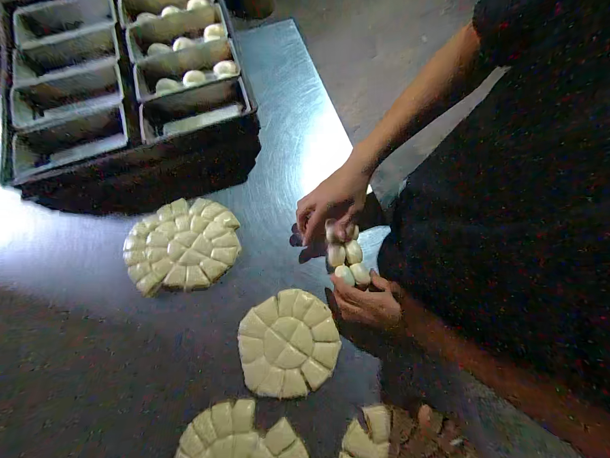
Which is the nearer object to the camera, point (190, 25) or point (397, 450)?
point (397, 450)

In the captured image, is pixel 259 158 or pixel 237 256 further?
pixel 259 158

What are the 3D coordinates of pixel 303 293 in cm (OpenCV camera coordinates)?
(-0.3, 11.7, 48.9)

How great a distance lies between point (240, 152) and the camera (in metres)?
0.580

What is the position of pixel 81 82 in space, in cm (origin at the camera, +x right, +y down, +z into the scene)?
(-46.7, -30.6, 56.1)

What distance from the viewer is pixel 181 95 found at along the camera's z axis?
1.720 ft

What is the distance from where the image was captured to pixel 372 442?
0.422 metres

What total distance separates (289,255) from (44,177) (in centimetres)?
44.5

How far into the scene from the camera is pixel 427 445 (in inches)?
16.03

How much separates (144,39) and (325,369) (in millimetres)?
762

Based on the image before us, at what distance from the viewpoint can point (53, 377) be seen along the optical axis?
1.339 feet

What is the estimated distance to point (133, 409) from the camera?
424 millimetres

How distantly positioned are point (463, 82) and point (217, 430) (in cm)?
63.3

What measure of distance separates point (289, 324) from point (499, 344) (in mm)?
317

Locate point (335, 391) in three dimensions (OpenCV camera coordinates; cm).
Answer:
(5.2, 27.1, 44.8)

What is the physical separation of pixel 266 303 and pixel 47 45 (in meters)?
0.707

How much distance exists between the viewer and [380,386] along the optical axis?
1.464 feet

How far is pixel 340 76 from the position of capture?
633mm

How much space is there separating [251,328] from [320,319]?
122mm

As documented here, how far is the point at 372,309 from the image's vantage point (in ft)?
1.418

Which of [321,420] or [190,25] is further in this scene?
[190,25]
